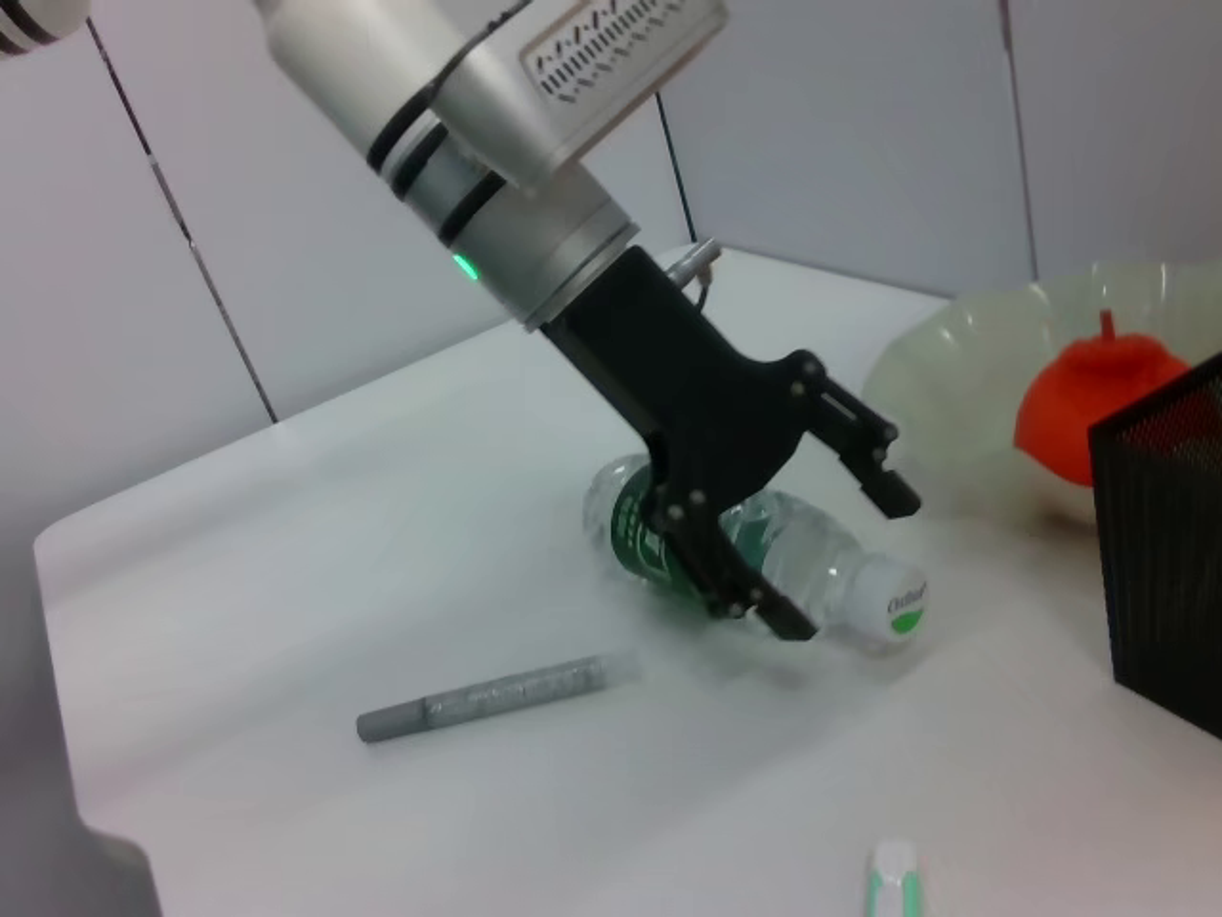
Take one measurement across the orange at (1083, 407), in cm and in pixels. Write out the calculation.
Actual size ≈ 7.3 cm
Edges: (1039, 460), (1144, 334)
Size in the image = sqrt((1144 - 1039)^2 + (460 - 334)^2) = 164 px
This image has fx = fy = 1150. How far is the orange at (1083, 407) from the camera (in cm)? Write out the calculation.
Distance from the camera = focal length * actual size / size in the image = 1150 * 7.3 / 164 = 51.2 cm
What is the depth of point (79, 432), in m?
0.867
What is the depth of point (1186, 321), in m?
0.595
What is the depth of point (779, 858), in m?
0.402
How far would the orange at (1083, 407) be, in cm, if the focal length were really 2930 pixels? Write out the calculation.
Distance from the camera = focal length * actual size / size in the image = 2930 * 7.3 / 164 = 130.4 cm
